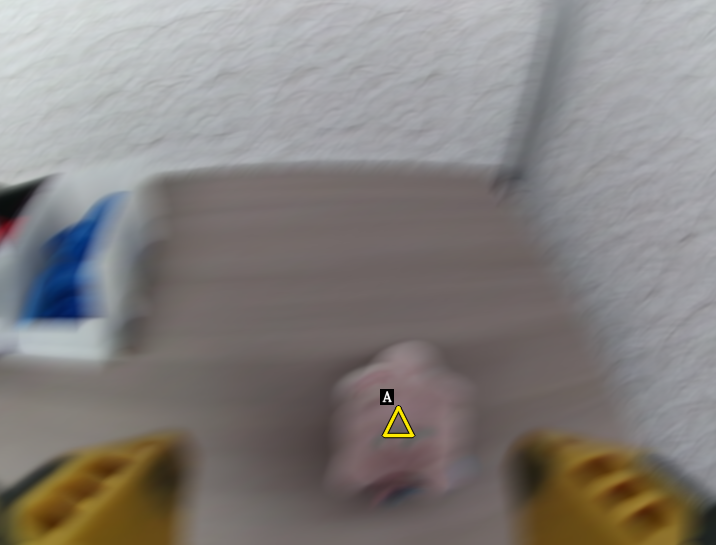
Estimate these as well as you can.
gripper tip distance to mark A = 0.108 metres
